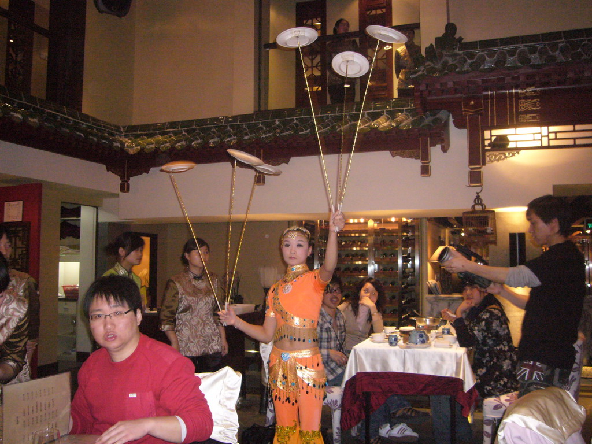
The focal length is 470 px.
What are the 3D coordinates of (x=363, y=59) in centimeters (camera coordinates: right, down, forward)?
(37, -88, 255)

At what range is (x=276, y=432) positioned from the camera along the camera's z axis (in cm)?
270

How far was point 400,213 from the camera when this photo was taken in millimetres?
5145

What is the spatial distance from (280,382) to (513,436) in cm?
166

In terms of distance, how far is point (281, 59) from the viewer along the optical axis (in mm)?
7191

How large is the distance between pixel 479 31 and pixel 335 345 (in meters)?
3.39

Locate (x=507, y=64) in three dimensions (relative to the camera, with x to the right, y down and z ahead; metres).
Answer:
(1.65, -1.23, 3.67)

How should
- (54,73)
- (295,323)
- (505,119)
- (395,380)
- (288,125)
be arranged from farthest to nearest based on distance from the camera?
(54,73) > (288,125) > (505,119) > (395,380) > (295,323)

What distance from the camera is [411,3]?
22.0 ft

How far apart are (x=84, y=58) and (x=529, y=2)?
17.6 feet

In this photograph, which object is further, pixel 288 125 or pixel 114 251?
pixel 288 125

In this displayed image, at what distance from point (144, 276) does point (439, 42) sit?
4.94 meters

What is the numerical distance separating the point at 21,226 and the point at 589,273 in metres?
7.85

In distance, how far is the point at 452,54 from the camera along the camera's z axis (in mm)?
3801

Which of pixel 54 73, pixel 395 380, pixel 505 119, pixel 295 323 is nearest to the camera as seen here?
pixel 295 323

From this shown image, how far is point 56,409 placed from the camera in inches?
54.4

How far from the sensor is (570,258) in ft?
7.29

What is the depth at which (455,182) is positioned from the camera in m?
4.64

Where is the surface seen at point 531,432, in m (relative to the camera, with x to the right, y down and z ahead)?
(0.60, 0.53, 1.19)

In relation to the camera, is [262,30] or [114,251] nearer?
[114,251]

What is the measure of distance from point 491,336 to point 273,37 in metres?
5.33

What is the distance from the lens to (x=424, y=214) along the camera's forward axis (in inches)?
200

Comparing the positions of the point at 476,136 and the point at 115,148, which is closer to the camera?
the point at 476,136
